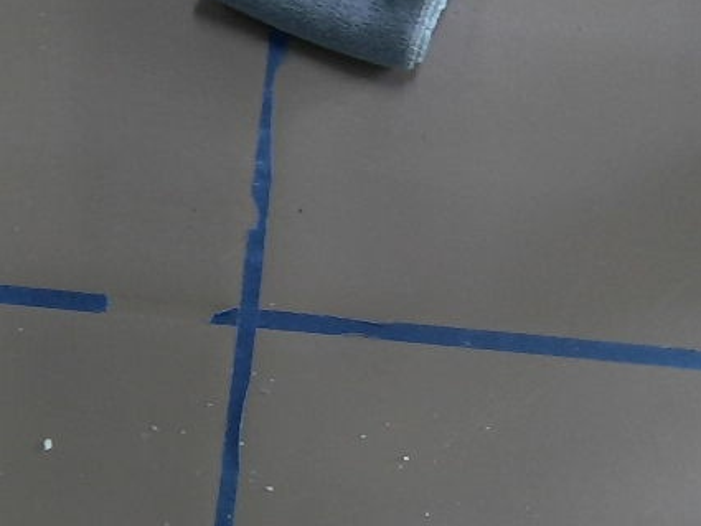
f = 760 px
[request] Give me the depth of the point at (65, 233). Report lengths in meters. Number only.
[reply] 0.387
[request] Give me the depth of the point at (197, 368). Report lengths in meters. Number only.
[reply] 0.384
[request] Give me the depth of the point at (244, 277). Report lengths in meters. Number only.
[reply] 0.389
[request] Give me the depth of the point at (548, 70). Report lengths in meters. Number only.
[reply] 0.403
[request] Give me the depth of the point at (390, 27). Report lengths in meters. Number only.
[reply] 0.379
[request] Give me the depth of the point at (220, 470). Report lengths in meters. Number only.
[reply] 0.381
